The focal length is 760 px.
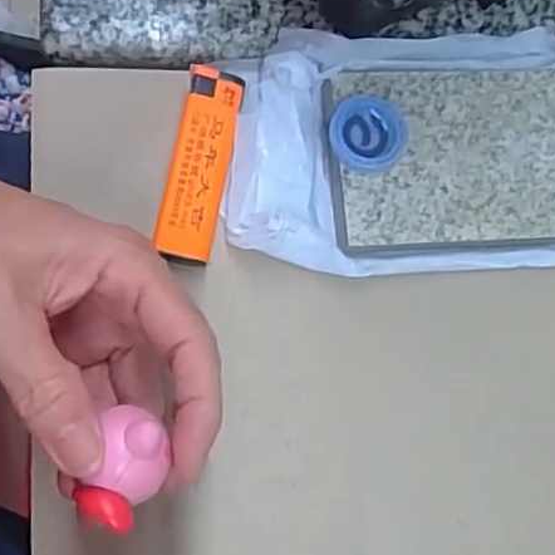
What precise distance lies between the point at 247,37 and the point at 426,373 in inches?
6.34

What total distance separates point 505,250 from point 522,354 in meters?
0.045

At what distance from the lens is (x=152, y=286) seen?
24.0 cm

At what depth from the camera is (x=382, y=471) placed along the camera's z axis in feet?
1.012

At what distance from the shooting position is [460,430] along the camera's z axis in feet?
1.046

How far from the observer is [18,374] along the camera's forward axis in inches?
8.56

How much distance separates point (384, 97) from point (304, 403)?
130mm

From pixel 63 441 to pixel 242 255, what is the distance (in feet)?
0.377

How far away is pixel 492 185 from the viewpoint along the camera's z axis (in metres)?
0.316

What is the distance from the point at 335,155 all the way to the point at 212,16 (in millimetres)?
83

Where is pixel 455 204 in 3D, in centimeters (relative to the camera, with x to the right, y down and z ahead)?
(7.3, -3.0, 31.3)

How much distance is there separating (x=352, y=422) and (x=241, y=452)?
4.6 cm

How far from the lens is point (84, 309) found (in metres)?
0.265

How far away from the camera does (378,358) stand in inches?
12.48

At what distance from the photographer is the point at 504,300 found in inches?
12.94

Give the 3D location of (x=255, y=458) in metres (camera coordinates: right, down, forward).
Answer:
(-0.009, 0.070, 0.300)

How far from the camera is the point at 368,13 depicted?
33.5cm

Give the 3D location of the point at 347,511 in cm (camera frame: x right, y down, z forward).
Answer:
(2.7, 9.0, 30.2)
